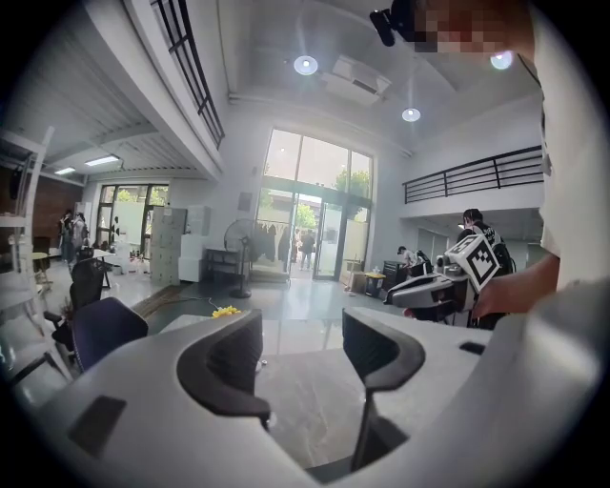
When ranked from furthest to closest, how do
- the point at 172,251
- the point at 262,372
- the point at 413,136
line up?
the point at 413,136 → the point at 172,251 → the point at 262,372

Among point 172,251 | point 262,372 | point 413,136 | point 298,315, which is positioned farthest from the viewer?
point 413,136

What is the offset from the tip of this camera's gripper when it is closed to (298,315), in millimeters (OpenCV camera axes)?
(-59, 1137, 2071)

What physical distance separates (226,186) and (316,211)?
253.5cm

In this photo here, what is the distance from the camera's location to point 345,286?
3.90 meters

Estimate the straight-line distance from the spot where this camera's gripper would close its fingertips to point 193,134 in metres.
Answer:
2.84

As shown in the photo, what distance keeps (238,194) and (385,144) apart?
5.17 m

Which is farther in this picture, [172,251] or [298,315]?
[172,251]

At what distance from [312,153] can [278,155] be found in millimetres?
1042

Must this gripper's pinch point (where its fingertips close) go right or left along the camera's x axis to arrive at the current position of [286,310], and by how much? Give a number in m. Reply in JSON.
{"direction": "left", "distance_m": 0.270}

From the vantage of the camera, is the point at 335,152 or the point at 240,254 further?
the point at 335,152

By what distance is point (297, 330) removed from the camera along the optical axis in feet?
2.27

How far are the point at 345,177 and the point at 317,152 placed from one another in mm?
1203

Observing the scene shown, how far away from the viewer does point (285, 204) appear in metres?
3.85

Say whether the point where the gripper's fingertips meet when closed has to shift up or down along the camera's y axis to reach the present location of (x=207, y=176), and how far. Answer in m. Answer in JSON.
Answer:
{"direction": "up", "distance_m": 1.535}

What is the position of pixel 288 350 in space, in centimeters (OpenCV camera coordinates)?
(-5.9, 47.1, 53.4)

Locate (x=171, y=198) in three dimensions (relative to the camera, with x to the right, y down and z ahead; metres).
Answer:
(-3.308, -1.096, 2.798)

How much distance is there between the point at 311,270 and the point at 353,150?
170.52 inches

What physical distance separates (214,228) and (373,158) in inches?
220.00

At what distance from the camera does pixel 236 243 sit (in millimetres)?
3239

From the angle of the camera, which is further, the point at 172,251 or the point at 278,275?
the point at 278,275

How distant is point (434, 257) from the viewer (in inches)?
207.00

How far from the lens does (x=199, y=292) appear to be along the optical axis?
7.563ft

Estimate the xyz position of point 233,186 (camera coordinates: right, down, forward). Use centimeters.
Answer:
(-167.2, -137.3, 321.4)

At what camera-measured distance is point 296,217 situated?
156.95 inches

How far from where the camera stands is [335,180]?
4.24m

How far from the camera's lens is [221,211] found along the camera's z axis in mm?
3180
